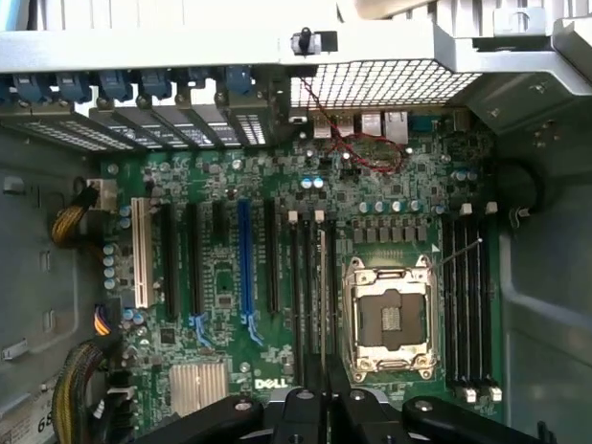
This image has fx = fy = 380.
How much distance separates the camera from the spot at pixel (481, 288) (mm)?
309 millimeters

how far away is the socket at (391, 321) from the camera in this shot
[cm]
30.9 centimeters

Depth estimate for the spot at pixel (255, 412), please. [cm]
9.7 centimeters

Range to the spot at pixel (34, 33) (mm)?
154 millimeters

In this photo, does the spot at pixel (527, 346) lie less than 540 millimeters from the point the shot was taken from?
yep

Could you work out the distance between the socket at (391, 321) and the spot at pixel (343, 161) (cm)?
13.7 centimeters

